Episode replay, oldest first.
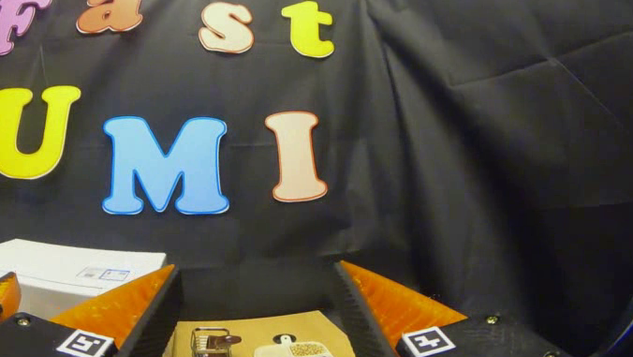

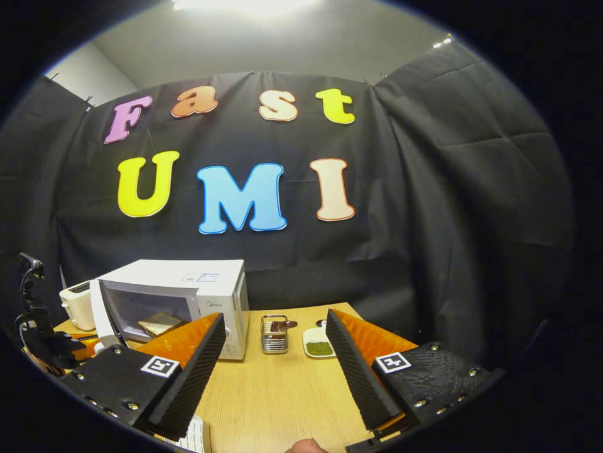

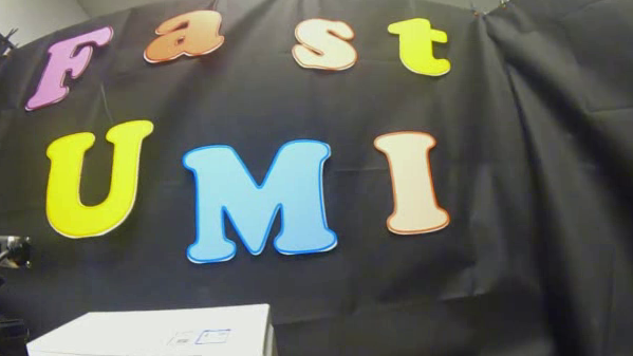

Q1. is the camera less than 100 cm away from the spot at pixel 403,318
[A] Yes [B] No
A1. A

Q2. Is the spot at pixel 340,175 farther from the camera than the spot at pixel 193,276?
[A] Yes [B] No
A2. A

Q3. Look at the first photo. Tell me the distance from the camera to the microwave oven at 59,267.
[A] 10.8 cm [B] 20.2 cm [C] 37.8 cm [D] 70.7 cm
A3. C

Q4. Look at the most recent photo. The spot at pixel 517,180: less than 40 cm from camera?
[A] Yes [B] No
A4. B

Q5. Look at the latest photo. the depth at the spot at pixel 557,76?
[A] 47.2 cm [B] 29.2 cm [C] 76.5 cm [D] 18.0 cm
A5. C

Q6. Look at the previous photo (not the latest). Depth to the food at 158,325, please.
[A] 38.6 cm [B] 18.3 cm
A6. A

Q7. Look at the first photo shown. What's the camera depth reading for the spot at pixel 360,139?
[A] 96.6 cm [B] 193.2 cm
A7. A

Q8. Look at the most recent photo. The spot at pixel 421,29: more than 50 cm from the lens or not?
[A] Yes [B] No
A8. A

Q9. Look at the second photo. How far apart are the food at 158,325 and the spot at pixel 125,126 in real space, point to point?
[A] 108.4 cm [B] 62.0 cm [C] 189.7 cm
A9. A

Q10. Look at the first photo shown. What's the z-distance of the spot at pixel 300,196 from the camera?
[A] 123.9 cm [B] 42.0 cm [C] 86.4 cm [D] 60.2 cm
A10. C

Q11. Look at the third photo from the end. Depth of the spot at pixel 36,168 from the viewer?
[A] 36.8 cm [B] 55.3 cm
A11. B

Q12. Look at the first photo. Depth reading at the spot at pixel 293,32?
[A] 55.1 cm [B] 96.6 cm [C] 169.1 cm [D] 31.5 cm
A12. B

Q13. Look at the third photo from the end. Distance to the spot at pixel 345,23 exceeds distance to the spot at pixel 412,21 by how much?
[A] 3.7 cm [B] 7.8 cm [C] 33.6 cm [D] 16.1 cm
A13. D

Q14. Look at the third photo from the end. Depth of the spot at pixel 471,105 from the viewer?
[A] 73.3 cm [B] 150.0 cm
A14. A

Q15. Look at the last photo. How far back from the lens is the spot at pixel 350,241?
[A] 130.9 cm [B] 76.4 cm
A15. B

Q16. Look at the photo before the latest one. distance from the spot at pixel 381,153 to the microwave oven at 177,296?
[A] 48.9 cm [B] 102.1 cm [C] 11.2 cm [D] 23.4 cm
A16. B

